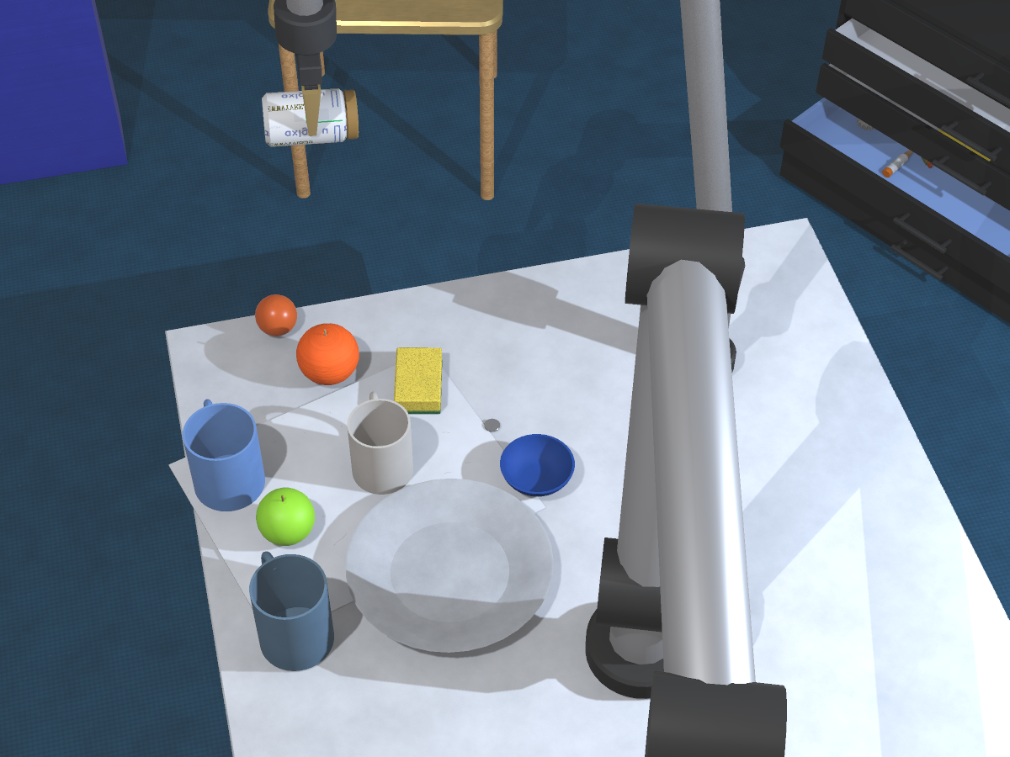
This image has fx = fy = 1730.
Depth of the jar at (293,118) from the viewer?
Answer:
around 2.15 metres
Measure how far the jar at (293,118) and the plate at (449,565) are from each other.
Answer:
around 0.59 metres
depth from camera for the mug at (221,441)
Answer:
around 2.20 metres
